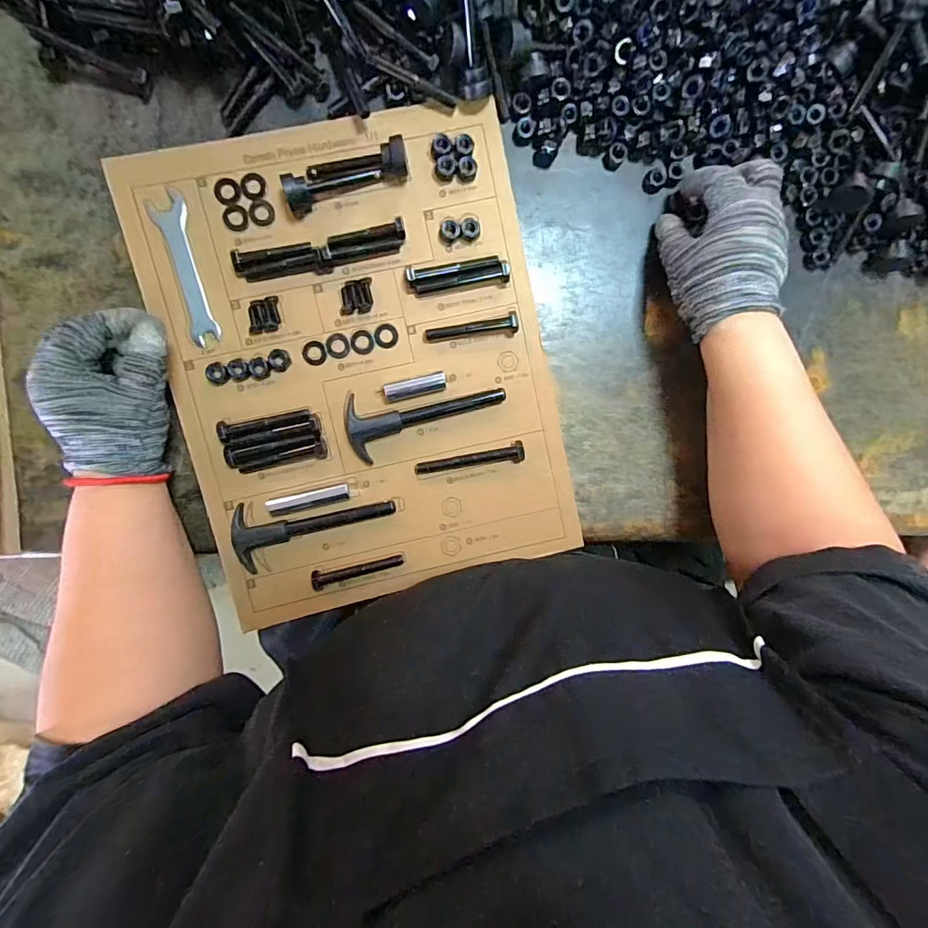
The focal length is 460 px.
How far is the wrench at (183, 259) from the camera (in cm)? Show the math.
Opposite edges: (167, 191), (219, 340)
Real size parallel to the image plane ≈ 12.1 cm
Size in the image = √((219 − 167)² + (340 − 191)²) = 158 px
Distance from the camera = focal length × real size / size in the image = 460 × 12.1 / 158 = 35.2 cm
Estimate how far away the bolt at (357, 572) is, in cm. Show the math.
Opposite edges: (311, 583), (403, 555)
Real size parallel to the image plane ≈ 8.1 cm
Size in the image = √((403 − 311)² + (583 − 555)²) = 96 px
Distance from the camera = focal length × real size / size in the image = 460 × 8.1 / 96 = 38.8 cm
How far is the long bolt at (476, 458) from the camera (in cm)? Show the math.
Opposite edges: (416, 475), (524, 450)
Real size parallel to the image plane ≈ 9.3 cm
Size in the image = √((524 − 416)² + (475 − 450)²) = 111 px
Distance from the camera = focal length × real size / size in the image = 460 × 9.3 / 111 = 38.5 cm
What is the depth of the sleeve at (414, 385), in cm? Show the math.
Opposite edges: (382, 395), (446, 380)
Real size parallel to the image plane ≈ 5.4 cm
Size in the image = √((446 − 382)² + (395 − 380)²) = 66 px
Distance from the camera = focal length × real size / size in the image = 460 × 5.4 / 66 = 37.6 cm
